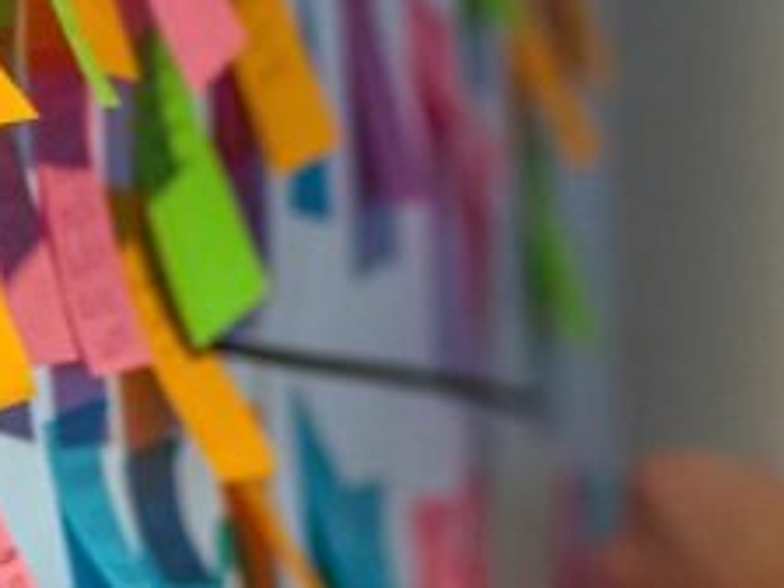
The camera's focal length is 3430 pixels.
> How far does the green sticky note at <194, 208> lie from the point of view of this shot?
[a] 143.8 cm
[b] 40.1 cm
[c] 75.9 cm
c
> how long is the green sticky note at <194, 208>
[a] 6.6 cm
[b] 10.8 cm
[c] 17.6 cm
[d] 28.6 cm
a
